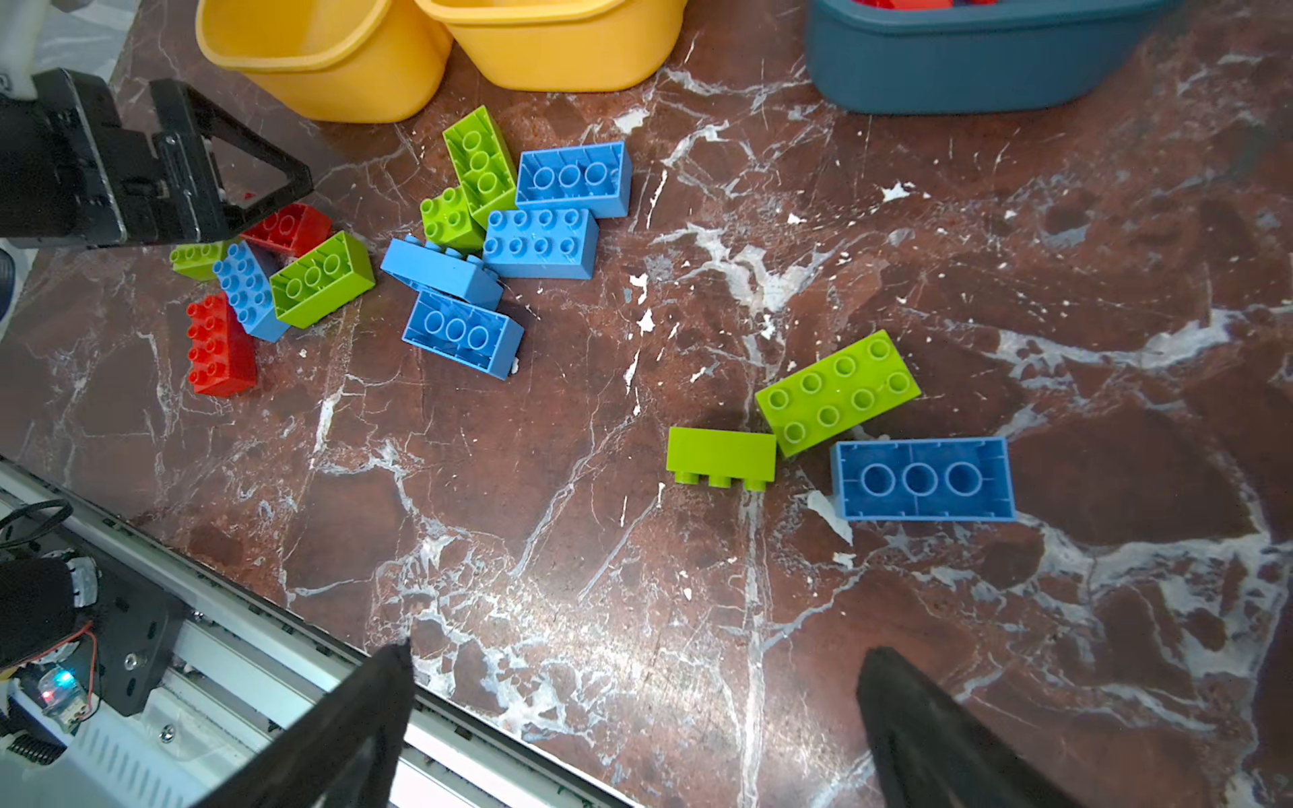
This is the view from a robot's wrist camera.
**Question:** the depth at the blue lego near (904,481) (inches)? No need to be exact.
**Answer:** 8 in

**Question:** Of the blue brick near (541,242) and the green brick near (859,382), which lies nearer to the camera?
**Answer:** the green brick

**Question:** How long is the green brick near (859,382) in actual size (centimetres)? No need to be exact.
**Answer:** 6 cm

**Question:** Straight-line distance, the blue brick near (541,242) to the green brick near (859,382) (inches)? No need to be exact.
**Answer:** 7 in

